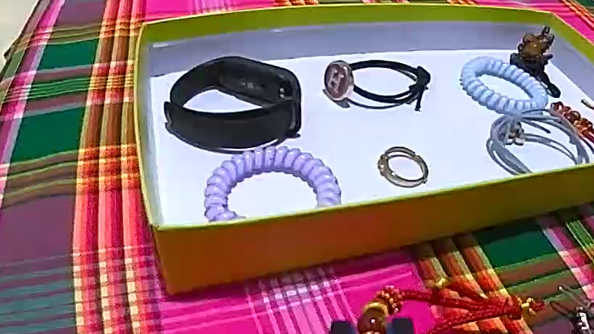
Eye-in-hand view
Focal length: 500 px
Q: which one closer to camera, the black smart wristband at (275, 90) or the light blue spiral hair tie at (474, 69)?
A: The black smart wristband
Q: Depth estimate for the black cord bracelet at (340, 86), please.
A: Roughly 248 mm
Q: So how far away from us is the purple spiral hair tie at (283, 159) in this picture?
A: Roughly 209 mm
